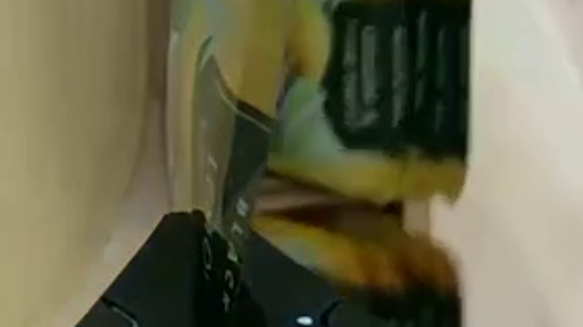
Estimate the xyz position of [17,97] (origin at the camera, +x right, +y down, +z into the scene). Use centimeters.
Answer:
(-10.0, -2.4, 23.1)

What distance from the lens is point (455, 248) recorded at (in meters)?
0.27

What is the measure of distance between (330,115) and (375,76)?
0.02 m

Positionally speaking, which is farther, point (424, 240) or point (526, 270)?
point (526, 270)

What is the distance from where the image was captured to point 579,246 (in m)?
0.28

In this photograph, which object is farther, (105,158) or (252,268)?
(105,158)

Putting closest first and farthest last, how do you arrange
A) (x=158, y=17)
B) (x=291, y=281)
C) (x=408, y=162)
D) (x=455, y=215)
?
(x=291, y=281) < (x=408, y=162) < (x=158, y=17) < (x=455, y=215)

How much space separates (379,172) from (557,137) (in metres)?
0.11

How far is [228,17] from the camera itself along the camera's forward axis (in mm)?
128

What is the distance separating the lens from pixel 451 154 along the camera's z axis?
179mm

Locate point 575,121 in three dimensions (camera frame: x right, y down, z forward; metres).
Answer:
(0.103, -0.016, 0.273)

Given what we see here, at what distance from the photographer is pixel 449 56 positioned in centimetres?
17.4

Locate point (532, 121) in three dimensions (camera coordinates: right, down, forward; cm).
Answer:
(8.7, -1.6, 27.0)

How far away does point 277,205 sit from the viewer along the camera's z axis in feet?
0.69

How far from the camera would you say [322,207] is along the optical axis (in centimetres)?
20.6

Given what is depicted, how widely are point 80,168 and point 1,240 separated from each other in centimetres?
4.2

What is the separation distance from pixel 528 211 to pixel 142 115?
0.493 ft

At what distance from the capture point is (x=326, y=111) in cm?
19.1

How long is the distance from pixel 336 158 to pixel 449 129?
0.104ft

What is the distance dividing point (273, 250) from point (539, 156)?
0.665ft

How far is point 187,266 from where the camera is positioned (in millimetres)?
85

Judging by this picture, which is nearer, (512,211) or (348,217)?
(348,217)

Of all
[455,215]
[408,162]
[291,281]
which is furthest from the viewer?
[455,215]
